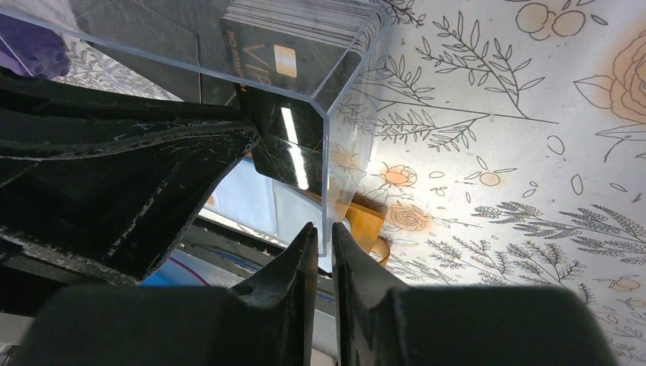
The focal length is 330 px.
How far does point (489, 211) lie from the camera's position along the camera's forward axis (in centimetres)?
17.8

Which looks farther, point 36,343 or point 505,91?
point 505,91

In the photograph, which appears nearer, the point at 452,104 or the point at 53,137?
the point at 53,137

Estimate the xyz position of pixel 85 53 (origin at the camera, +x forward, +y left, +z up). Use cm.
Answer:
(22.6, 16.7, 9.2)

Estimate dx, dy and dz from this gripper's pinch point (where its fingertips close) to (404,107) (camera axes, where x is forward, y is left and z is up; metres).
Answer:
(0.002, -0.037, 0.054)

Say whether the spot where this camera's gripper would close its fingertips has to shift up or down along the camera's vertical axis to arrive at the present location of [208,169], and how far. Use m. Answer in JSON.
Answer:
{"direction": "up", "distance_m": 0.026}

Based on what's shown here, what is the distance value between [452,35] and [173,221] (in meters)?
0.130

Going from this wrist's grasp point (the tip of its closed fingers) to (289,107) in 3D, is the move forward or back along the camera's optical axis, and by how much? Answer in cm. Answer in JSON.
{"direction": "back", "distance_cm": 1.8}

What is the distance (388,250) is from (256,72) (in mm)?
172

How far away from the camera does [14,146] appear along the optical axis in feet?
0.250

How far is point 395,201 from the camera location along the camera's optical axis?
0.675 feet

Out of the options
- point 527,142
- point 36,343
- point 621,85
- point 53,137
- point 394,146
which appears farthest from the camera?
point 394,146

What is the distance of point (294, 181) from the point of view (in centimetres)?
17.1

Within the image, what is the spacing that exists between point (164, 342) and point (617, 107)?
14.9cm

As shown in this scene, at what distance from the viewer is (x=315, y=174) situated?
6.25 inches

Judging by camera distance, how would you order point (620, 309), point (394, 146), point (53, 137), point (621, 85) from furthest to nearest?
point (620, 309), point (394, 146), point (621, 85), point (53, 137)

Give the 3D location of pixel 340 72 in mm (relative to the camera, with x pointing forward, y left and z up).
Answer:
(104, -5, 36)

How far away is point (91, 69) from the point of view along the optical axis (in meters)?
0.239

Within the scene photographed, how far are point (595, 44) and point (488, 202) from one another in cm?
8.8

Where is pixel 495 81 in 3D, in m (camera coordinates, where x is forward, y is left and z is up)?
(0.125, -0.064, 0.040)

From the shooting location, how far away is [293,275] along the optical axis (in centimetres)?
8.7

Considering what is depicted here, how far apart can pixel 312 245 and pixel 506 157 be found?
0.097 meters

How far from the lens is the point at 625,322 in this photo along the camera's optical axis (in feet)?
0.656

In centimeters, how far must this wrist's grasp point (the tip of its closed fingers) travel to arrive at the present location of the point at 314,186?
2.6

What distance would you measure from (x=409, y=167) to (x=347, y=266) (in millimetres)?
100

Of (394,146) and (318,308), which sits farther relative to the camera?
(318,308)

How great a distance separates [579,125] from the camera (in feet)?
0.405
